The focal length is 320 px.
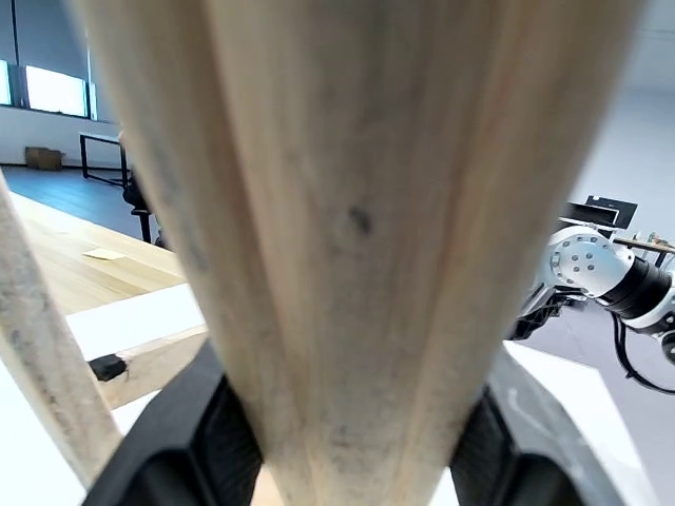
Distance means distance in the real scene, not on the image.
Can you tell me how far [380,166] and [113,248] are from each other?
83.5 centimetres

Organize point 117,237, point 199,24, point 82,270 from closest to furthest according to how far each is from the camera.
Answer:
point 199,24 → point 82,270 → point 117,237

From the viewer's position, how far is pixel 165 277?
60.1 cm

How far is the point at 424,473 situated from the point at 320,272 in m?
0.055

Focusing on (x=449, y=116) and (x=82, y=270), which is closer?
(x=449, y=116)

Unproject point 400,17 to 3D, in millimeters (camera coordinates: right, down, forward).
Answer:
(5, -25, 31)

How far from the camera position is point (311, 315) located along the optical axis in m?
0.046

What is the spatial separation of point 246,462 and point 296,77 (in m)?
0.070

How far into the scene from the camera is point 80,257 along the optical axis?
2.025 feet

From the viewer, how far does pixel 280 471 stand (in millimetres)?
73

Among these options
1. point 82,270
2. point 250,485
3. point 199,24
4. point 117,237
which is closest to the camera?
point 199,24

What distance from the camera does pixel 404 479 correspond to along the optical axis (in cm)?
7.0

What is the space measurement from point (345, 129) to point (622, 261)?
1.311ft

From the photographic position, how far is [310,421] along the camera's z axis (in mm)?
60

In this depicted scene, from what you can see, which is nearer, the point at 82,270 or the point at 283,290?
the point at 283,290

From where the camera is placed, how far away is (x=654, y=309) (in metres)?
0.317

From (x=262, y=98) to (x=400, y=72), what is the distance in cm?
1.4

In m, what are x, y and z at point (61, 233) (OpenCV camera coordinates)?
(-0.645, -0.101, 0.717)

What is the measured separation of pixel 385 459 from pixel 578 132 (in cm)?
6.3

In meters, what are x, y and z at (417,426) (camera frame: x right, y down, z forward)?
(0.013, 0.028, 0.060)

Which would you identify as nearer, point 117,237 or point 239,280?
point 239,280

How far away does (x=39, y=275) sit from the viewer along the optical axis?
0.115 m

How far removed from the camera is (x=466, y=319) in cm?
4.7
